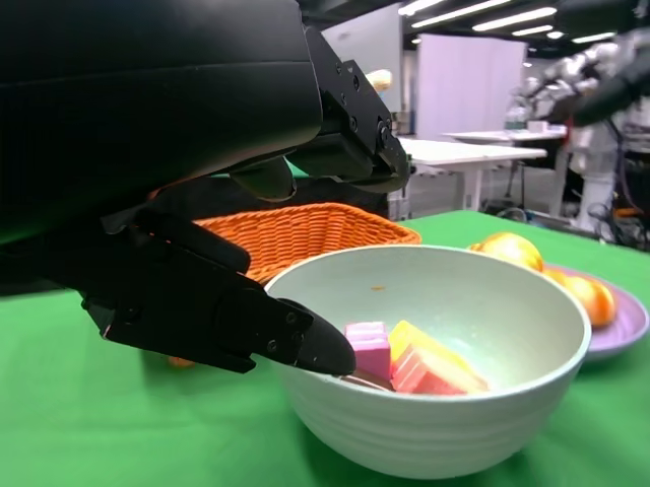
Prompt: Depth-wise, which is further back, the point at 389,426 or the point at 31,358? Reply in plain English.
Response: Looks like the point at 31,358.

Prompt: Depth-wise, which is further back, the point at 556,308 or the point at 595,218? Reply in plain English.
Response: Looks like the point at 595,218.

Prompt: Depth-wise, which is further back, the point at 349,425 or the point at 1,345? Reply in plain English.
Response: Looks like the point at 1,345.

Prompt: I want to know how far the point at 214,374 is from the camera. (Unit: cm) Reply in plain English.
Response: Estimated at 33.9 cm.

